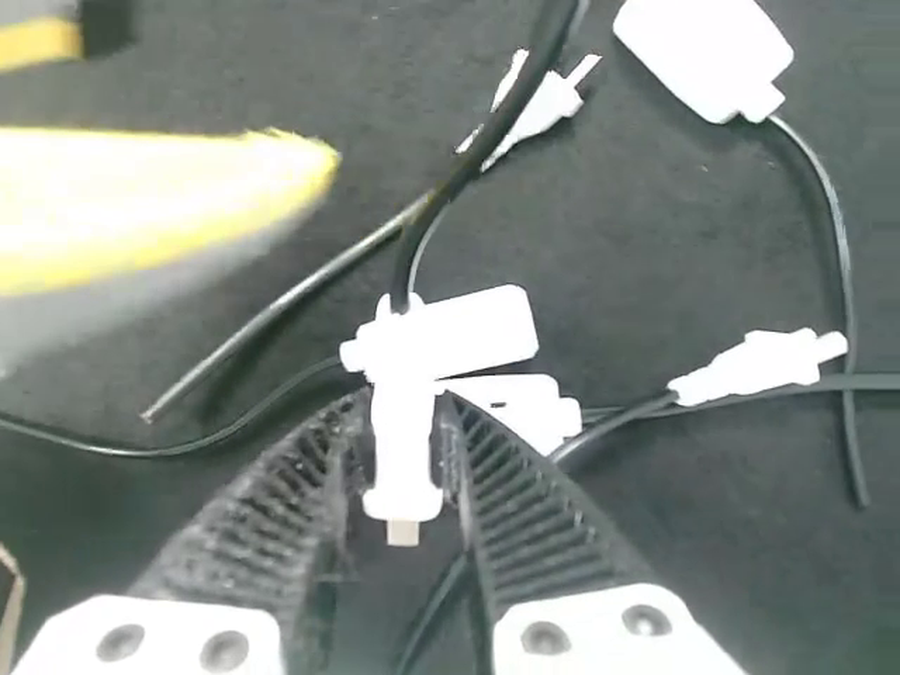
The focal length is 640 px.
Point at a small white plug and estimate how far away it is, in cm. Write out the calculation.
Location: (769, 359)
Opposite edges: (679, 376), (846, 345)
Span in pixels = sqrt((846 - 679)^2 + (376 - 345)^2) = 170 px
Actual span ≈ 5.1 cm
Distance = focal length * actual span / span in pixels = 640 * 5.1 / 170 = 19.2 cm
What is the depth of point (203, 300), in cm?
20.7
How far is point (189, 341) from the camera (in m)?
0.206
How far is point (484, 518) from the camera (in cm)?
9.4
